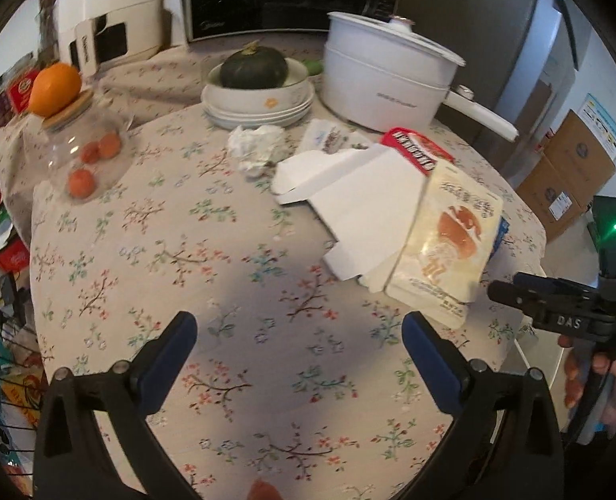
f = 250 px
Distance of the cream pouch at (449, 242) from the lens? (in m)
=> 0.21
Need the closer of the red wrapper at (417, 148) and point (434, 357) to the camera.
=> point (434, 357)
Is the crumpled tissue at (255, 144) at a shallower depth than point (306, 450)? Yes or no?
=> No.
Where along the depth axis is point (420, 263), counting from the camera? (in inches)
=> 8
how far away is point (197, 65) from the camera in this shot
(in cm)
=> 32
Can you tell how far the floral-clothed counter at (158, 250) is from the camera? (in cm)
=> 21
